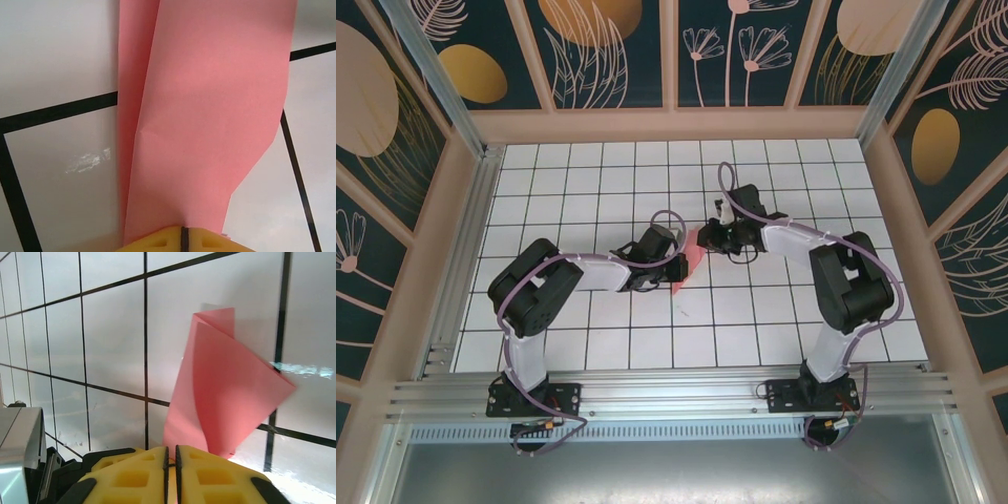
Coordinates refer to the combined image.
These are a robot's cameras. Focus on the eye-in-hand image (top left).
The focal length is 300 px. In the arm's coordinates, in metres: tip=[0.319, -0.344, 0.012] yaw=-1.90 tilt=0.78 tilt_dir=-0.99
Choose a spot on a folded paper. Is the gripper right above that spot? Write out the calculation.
Folded paper: at (205, 100)
Going straight down, the gripper lands at: (178, 240)
Error right in the picture ≈ 0.009 m
Error up in the picture ≈ 0.046 m
Picture right, in the arm's axes = (cos(yaw), sin(yaw)) = (cos(-1.90), sin(-1.90)) = (-0.323, -0.946)
Picture up, in the arm's axes = (-sin(yaw), cos(yaw)) = (0.946, -0.323)
Move = error right · picture right + error up · picture up = 0.009 · (-0.323, -0.946) + 0.046 · (0.946, -0.323) = (0.041, -0.023) m
Goal = tip + move = (0.319, -0.344) + (0.041, -0.023) = (0.360, -0.367) m
Distance to move = √(0.041² + (-0.023)²) = 0.047 m
Lined up (within 0.02 m)? 0.047 ≥ 0.02, so no
